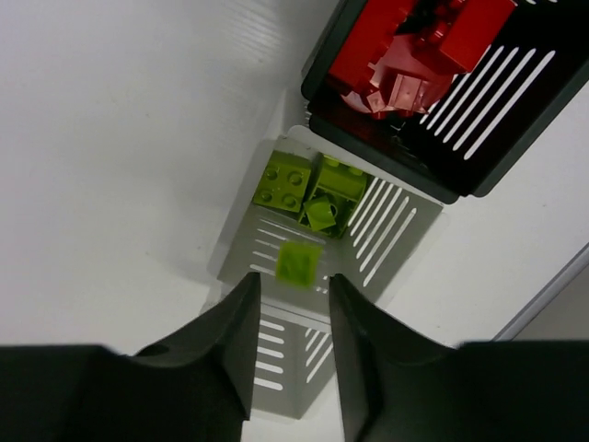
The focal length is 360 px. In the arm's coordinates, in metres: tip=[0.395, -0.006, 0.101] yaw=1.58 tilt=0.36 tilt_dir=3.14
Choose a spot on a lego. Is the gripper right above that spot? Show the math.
Lego: at (281, 189)
Spot straight below the gripper: (294, 187)
Gap right in the picture ~ -0.009 m
Gap up in the picture ~ -0.002 m
Picture right, in the arm's axes = (cos(yaw), sin(yaw)) = (cos(1.58), sin(1.58)) = (-0.009, 1.000)
Picture up, in the arm's axes = (-sin(yaw), cos(yaw)) = (-1.000, -0.009)
Move = gap right * picture right + gap up * picture up = -0.009 * (-0.009, 1.000) + (-0.002) * (-1.000, -0.009) = (0.002, -0.009) m
Goal = tip + move = (0.395, -0.006) + (0.002, -0.009) = (0.397, -0.015) m
Length of the move = sqrt(0.002**2 + (-0.009)**2) = 0.009 m
Lined up (within 0.02 m)? 0.009 < 0.02, so yes
